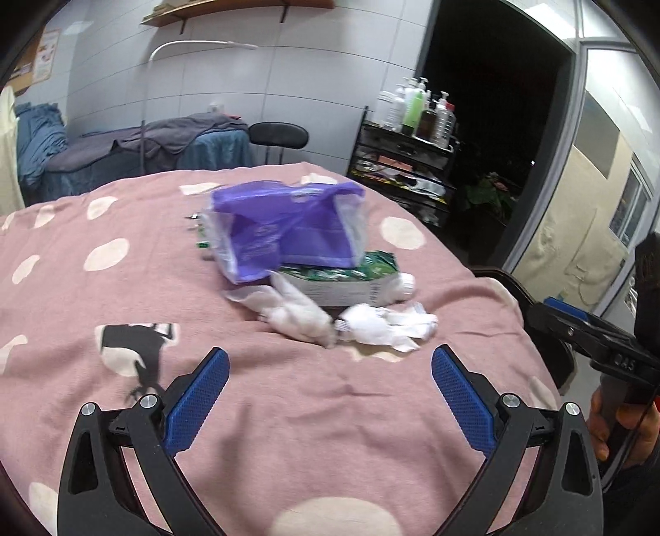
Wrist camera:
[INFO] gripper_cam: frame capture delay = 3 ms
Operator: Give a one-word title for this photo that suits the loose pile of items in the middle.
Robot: Clutter
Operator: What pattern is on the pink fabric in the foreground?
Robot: It has large cream-coloured spots scattered across it.
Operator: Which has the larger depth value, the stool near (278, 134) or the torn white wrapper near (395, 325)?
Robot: stool
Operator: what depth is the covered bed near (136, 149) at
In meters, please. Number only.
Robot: 0.594
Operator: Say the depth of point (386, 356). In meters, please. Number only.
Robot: 0.188
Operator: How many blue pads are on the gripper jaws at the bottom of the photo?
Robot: There are two blue pads on the gripper jaws.
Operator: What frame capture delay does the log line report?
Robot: The log line reports a frame capture delay of 3 ms.
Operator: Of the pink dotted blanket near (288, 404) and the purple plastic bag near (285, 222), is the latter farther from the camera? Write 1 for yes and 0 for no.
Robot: 1
